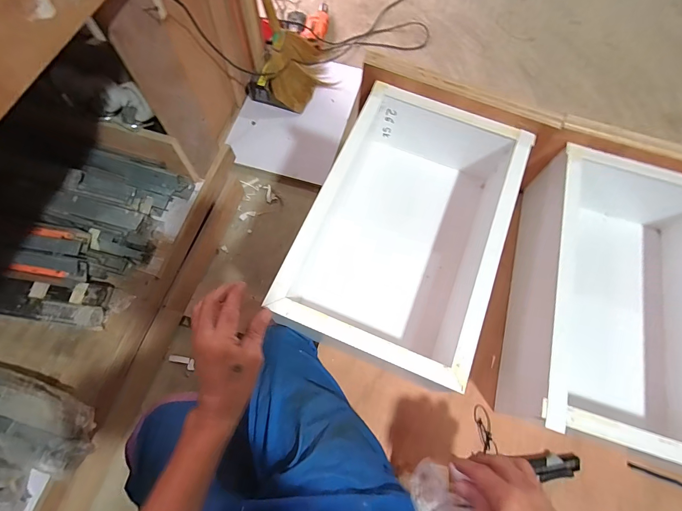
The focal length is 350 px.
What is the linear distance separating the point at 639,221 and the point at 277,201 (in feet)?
2.98

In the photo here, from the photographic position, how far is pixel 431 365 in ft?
1.41

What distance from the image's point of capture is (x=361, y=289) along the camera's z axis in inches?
23.67

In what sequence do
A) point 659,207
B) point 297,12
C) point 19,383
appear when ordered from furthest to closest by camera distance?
point 297,12 → point 19,383 → point 659,207

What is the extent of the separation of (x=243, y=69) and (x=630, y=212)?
1135 mm

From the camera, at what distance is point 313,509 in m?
0.38

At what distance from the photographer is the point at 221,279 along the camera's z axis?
1055 mm

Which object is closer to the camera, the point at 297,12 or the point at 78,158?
the point at 78,158

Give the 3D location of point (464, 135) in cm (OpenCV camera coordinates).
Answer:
(21.0, -20.4, 59.8)

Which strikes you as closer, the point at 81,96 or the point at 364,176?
the point at 364,176

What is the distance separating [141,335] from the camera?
827 mm

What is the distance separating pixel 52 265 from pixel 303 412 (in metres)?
0.68

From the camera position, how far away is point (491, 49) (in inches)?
56.76

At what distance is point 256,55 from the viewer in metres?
1.17

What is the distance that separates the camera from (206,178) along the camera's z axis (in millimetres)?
905

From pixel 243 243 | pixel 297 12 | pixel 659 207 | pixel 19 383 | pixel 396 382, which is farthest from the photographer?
pixel 297 12

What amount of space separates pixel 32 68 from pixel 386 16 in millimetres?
1399

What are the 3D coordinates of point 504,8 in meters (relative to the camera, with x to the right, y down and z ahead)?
(0.697, -1.055, 1.496)

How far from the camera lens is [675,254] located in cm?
58.2

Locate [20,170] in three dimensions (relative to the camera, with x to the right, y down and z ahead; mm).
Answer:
(-692, -184, 757)

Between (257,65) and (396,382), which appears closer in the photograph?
(396,382)

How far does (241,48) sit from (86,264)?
2.603 ft

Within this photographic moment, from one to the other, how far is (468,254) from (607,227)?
0.27m
